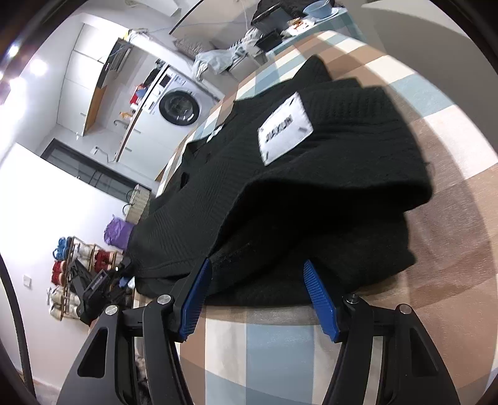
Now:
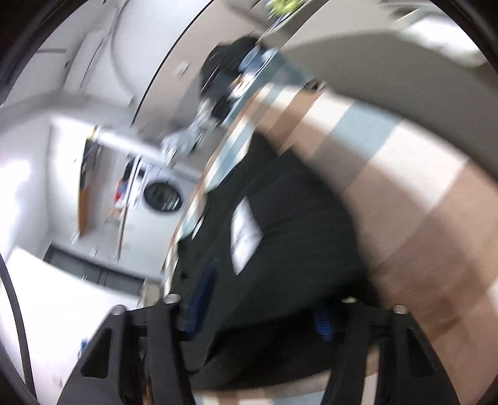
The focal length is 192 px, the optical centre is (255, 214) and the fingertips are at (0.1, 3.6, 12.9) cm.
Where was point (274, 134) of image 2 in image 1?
[330, 68]
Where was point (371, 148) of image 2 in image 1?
[424, 110]
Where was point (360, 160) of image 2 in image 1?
[411, 115]
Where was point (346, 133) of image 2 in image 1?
[404, 90]
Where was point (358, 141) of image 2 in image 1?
[414, 100]
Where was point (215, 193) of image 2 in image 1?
[246, 103]
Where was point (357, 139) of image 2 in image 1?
[413, 98]
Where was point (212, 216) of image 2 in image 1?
[234, 124]
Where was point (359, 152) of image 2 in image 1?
[412, 108]
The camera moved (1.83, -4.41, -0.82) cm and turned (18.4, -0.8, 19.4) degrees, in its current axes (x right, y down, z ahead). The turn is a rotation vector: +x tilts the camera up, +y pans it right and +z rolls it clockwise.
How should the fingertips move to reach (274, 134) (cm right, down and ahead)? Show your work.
Match in image 1: (330, 68)
Lens distortion: too large to triangulate
Depth by eye ≈ 27.6 cm
Right of the camera ≈ 3.0 cm
Down from the camera ≈ -12.2 cm
Offset = (right, down, depth) − fingertips = (3.0, -12.2, 27.6) − (0.1, 3.6, 12.9) = (2.9, -15.8, 14.7) cm
Would the fingertips close on that exact spot? no
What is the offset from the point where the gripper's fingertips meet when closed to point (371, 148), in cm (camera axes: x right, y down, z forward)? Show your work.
Match in image 1: (424, 110)
Lens distortion: too large to triangulate
Depth by eye ≈ 13.5 cm
Right of the camera ≈ 9.9 cm
Down from the camera ≈ -5.6 cm
Offset = (right, down, depth) − fingertips = (9.9, -5.6, 13.5) − (0.1, 3.6, 12.9) = (9.8, -9.2, 0.6) cm
Would the fingertips close on that exact spot? no
